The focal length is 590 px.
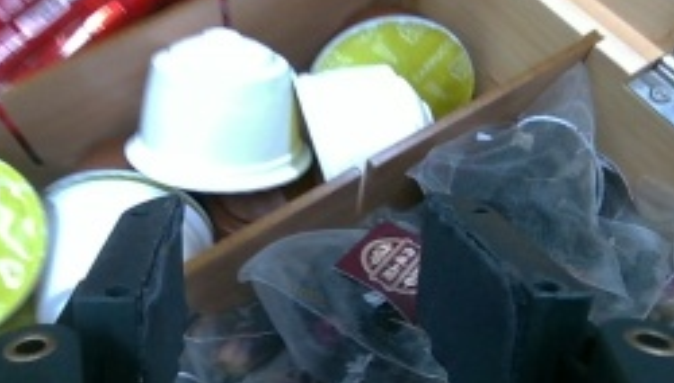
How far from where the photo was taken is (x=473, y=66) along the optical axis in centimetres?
18.7

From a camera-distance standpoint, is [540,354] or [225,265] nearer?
[540,354]

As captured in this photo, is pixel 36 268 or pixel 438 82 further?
pixel 438 82

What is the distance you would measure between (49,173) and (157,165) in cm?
4.7

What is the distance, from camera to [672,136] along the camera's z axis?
149mm

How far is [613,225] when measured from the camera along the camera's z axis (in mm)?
157

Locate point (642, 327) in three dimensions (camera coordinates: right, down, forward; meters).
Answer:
(0.034, 0.015, 0.071)

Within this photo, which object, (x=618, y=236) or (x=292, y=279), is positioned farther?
(x=618, y=236)

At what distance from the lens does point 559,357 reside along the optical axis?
73 millimetres

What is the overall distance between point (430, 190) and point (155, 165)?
7.0cm

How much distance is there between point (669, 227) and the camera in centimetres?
15.4

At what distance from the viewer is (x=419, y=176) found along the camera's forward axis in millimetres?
139

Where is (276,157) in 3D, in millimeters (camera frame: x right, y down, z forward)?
(-16, -9, 154)

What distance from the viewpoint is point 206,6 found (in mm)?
162

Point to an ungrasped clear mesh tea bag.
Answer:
(343, 319)

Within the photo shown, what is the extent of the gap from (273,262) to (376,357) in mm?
30

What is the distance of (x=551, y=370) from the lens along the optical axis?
74 mm

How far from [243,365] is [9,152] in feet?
0.301
